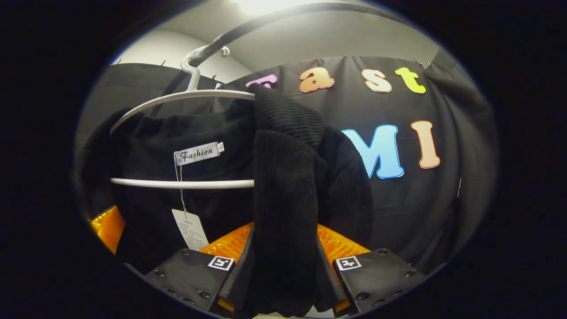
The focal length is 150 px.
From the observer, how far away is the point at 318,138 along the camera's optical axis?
0.397ft

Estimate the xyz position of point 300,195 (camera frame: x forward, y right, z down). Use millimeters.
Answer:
(100, 11, 27)

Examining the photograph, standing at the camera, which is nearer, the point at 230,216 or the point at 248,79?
the point at 230,216

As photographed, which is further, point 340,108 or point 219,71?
point 219,71

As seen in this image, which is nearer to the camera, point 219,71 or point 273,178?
point 273,178

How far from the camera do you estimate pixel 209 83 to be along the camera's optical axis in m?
0.984

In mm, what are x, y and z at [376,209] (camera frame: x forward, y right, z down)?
(558, 451, 260)

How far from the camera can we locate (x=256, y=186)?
0.103m

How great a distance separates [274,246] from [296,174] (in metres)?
0.070

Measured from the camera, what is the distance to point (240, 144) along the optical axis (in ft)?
0.413

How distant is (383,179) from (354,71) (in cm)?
75.6

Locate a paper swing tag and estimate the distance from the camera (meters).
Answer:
(189, 228), 0.111 meters

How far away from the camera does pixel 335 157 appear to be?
13.4 cm

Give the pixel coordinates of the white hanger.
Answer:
[186, 95]

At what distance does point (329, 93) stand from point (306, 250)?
841mm

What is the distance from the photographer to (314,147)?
0.380ft

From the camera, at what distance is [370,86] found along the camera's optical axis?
601mm

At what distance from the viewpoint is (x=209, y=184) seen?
0.108 metres

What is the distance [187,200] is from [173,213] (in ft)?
0.111
